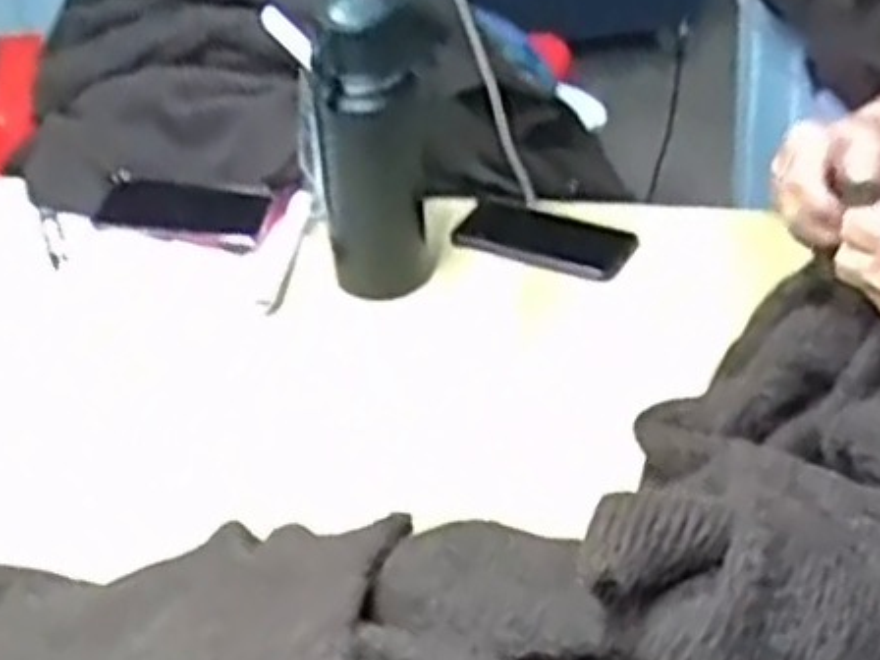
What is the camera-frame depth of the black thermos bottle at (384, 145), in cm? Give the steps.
Opposite edges: (374, 0), (365, 300)
Real size parallel to the image plane ~ 25.8 cm
Apparent size = sqrt((374 - 365)**2 + (300 - 0)**2) = 300 px
Focal length ~ 1220 px
Distance from the camera = focal length * real size / apparent size = 1220 * 25.8 / 300 = 104.9 cm
